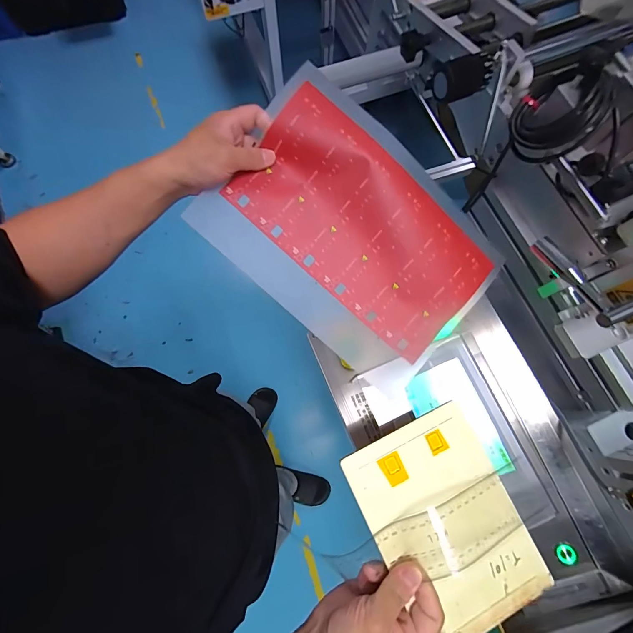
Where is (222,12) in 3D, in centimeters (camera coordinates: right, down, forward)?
(-32.7, -105.6, 113.2)

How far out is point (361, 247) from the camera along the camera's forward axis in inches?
15.24

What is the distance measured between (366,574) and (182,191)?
0.43 metres

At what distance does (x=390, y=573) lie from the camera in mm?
297

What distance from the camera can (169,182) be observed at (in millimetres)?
345

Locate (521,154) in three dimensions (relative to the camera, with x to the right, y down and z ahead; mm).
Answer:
(212, -168, 336)

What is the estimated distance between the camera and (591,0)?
332 millimetres

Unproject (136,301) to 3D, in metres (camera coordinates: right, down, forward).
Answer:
(-0.846, -0.070, 1.534)

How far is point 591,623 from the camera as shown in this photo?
0.37 metres

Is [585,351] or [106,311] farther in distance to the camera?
[106,311]

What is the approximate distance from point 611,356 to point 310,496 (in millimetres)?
1121

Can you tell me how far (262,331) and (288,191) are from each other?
4.402 ft

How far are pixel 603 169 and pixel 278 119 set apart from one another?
1.059ft

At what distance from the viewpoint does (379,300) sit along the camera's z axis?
39.5cm

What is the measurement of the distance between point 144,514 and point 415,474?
285mm

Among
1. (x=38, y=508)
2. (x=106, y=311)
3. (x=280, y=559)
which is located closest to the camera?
(x=38, y=508)

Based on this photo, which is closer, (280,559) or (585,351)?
(585,351)

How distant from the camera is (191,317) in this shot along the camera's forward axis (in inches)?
62.73

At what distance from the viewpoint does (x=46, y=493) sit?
0.31m

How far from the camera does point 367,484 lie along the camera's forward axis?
31.8cm

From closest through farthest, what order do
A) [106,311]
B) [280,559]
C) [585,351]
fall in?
[585,351] → [280,559] → [106,311]

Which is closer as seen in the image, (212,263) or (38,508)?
(38,508)

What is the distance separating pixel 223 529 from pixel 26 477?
0.20 metres
